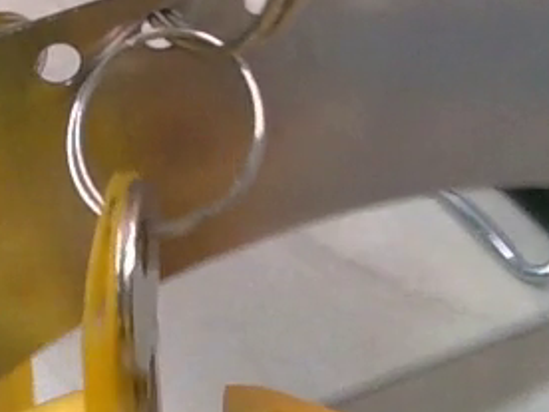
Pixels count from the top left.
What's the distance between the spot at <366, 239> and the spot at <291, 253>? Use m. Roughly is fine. 0.05
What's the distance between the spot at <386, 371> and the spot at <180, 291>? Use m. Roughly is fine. 0.10
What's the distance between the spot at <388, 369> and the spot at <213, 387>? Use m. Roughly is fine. 0.09
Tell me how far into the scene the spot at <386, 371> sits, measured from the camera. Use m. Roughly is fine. 0.38
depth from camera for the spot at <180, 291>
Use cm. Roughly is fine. 39
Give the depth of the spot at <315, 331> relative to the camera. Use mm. 391
